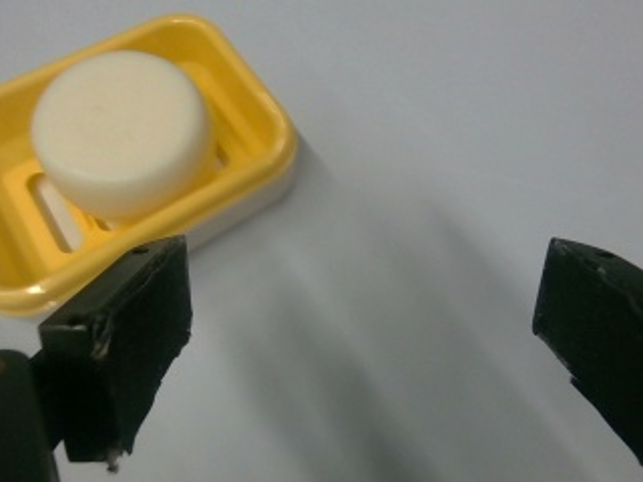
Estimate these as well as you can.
To grasp the white soap, the gripper must open about six centimetres.
In this image, the depth of the white soap is roughly sixteen centimetres.
